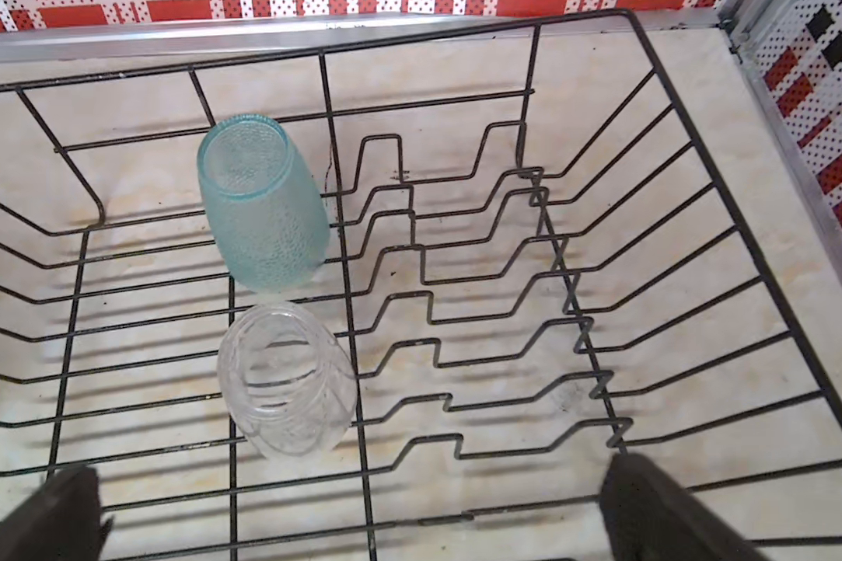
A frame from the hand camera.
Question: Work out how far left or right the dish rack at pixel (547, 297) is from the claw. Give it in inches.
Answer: My estimate is 5.5 in to the right.

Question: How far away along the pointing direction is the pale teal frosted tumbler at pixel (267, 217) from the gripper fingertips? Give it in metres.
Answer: Around 0.192 m to go.

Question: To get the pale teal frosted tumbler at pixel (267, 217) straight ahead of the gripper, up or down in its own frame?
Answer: It's down in the gripper's frame.

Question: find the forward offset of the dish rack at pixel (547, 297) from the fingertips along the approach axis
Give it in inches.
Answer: 9.3 in forward.

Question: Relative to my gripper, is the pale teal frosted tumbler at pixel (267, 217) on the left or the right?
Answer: Left, I think.

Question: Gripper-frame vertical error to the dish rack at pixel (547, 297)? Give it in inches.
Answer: It's 5.2 in down.

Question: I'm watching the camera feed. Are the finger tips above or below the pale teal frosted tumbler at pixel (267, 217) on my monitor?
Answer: In the photo, the finger tips are below the pale teal frosted tumbler at pixel (267, 217).

